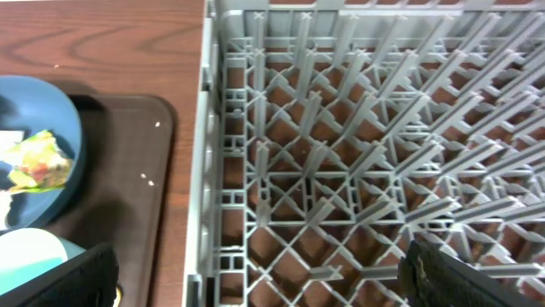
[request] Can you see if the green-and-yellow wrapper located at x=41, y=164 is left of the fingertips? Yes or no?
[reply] yes
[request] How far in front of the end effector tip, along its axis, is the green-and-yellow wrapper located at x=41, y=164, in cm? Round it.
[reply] 22 centimetres.
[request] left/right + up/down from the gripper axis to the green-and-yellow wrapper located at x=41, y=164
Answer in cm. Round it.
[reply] Left by 24 centimetres, then down by 7 centimetres.
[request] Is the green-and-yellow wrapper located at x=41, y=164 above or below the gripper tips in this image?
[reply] Above.
